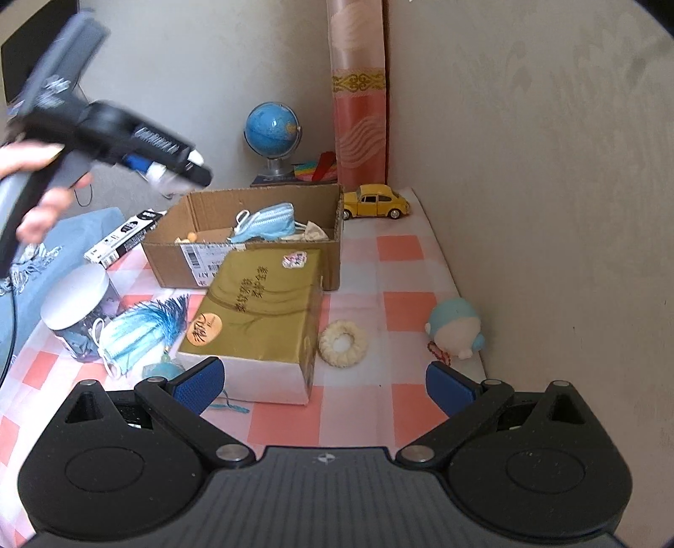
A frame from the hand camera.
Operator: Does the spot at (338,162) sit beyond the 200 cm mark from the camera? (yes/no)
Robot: no
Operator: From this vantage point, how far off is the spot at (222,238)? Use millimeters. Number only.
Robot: 421
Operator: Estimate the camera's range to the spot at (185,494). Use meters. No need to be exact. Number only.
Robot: 0.04
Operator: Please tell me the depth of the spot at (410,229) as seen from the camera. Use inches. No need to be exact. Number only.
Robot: 17
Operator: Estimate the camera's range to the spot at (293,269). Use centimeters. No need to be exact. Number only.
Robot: 27
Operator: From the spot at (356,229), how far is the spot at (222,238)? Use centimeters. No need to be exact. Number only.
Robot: 19
